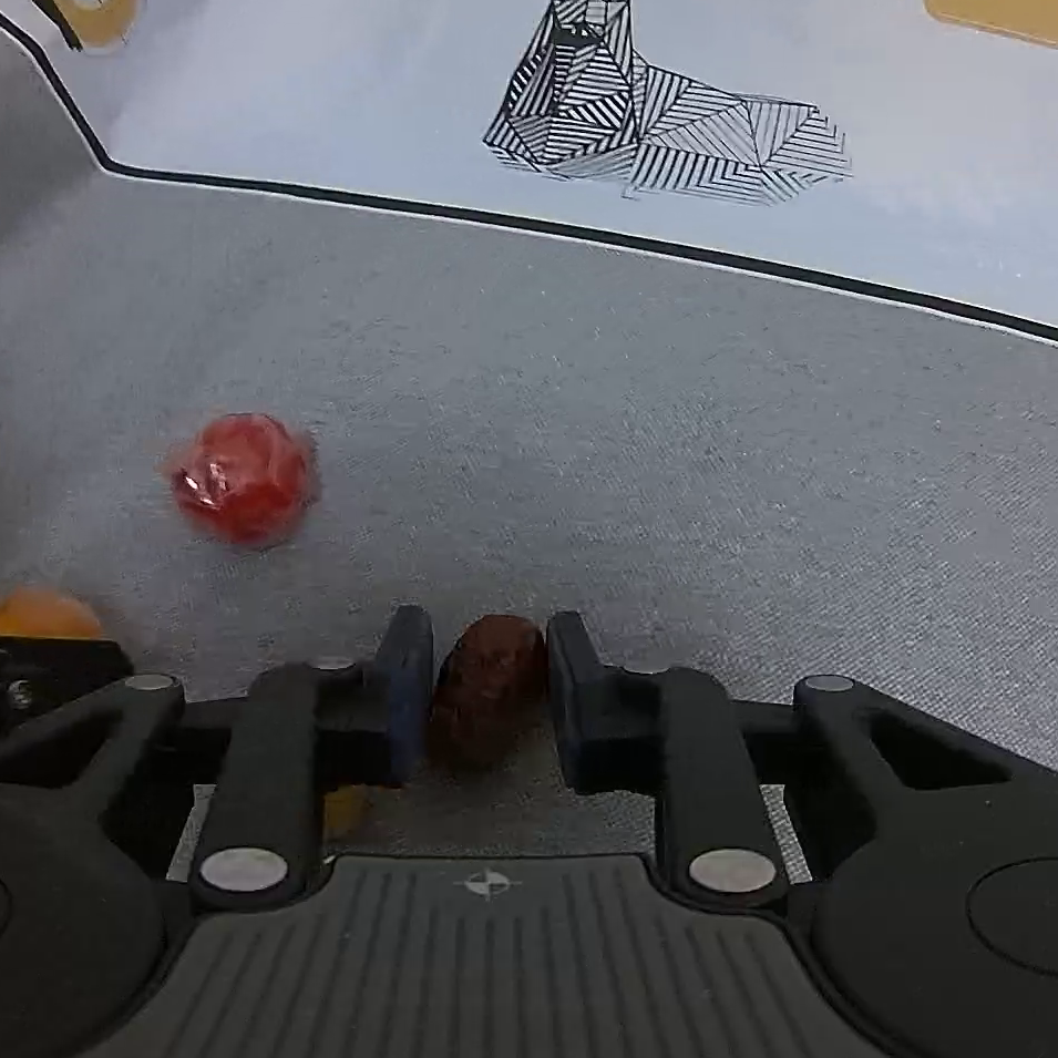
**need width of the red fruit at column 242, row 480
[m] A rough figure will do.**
0.03 meters

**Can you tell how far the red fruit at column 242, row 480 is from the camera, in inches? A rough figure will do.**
7 inches

